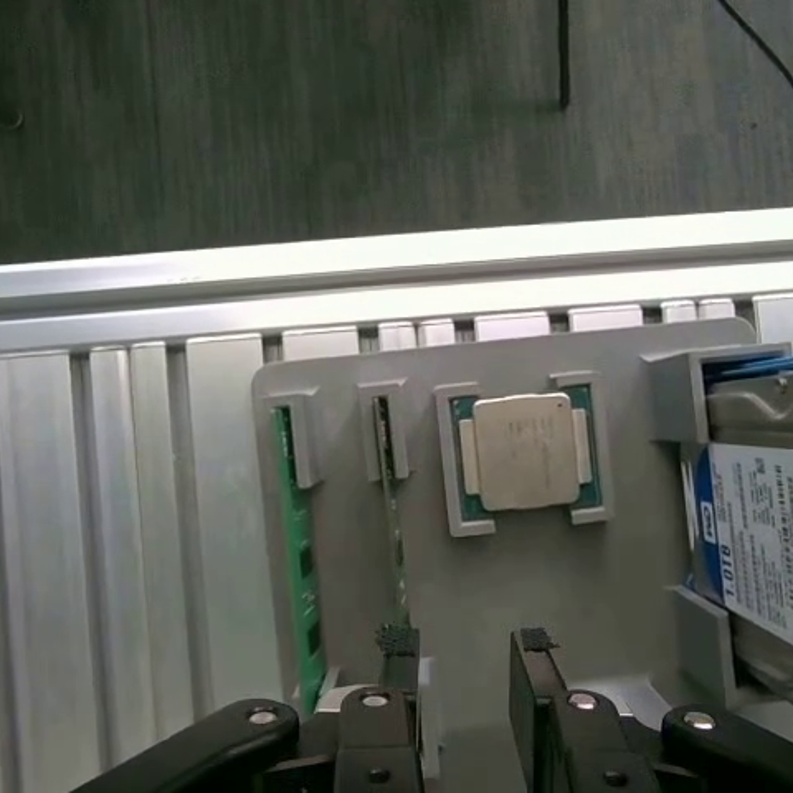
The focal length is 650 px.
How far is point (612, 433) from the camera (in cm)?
26.4
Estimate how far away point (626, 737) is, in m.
0.098
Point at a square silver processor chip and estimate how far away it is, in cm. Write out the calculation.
Position in the image: (524, 433)
Opposite edges: (521, 395), (531, 508)
Size in the image = √((531 - 521)² + (508 - 395)²) = 113 px
Physical size ≈ 4.3 cm
Distance = focal length · physical size / size in the image = 650 · 4.3 / 113 = 24.7 cm
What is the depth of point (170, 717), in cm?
26.2
